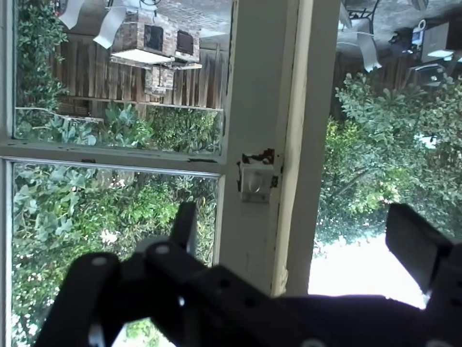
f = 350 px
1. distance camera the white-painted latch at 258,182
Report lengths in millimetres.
Depth: 327 mm.
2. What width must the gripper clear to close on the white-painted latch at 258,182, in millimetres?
roughly 32 mm
